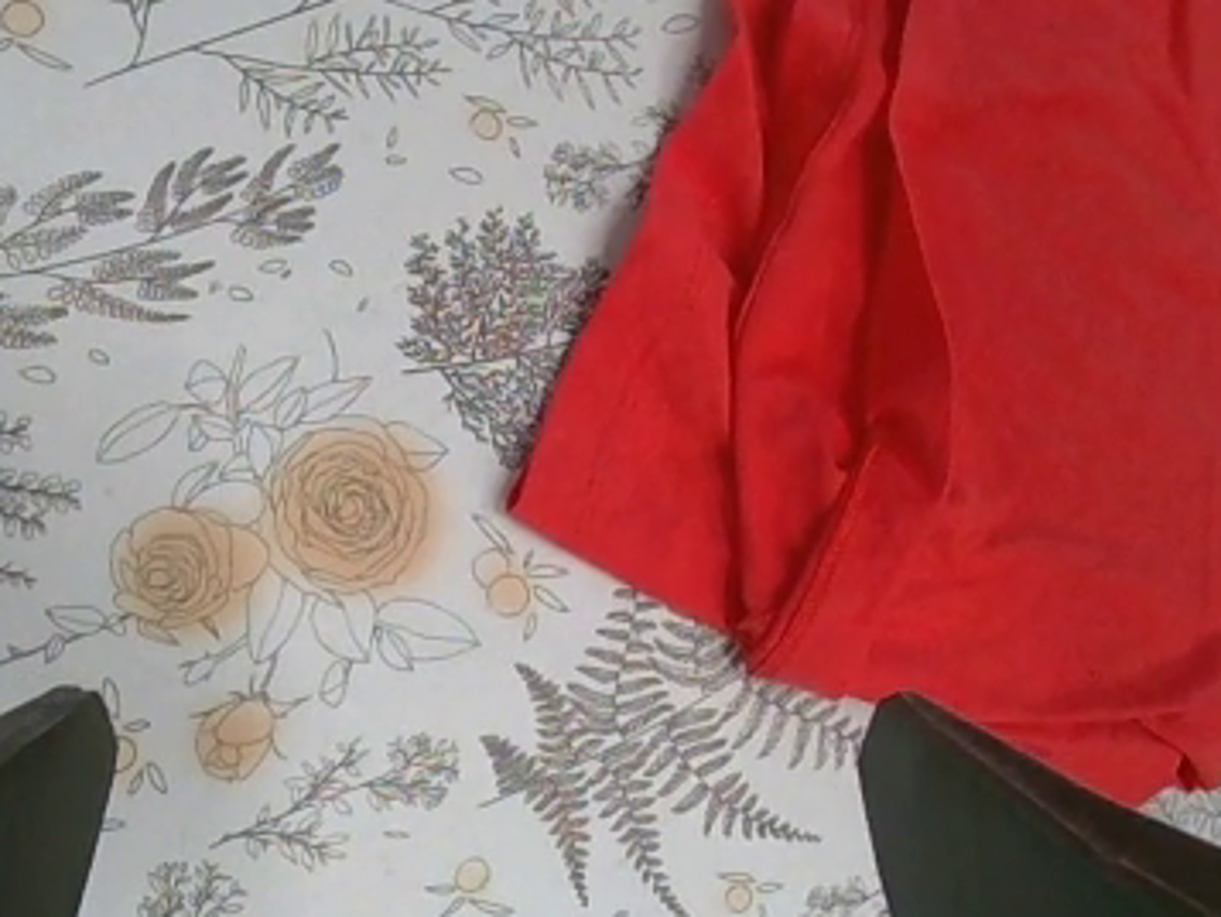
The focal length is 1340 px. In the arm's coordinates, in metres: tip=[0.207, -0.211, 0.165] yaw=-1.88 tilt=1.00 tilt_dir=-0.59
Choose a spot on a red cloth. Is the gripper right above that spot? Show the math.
Red cloth: pixel (959, 388)
Spot straight below the gripper: (212, 679)
Offset right in the picture ≈ 0.186 m
Offset up in the picture ≈ 0.073 m
Picture right, in the arm's axes = (cos(yaw), sin(yaw)) = (cos(-1.88), sin(-1.88)) = (-0.304, -0.953)
Picture up, in the arm's axes = (-sin(yaw), cos(yaw)) = (0.953, -0.304)
Move = offset right × picture right + offset up × picture up = 0.186 × (-0.304, -0.953) + 0.073 × (0.953, -0.304) = (0.013, -0.199) m
New position = tip + move = (0.207, -0.211) + (0.013, -0.199) = (0.220, -0.410) m
Distance to move = √(0.013² + (-0.199)²) = 0.199 m
Lined up (within 0.02 m)? 0.199 ≥ 0.02, so no
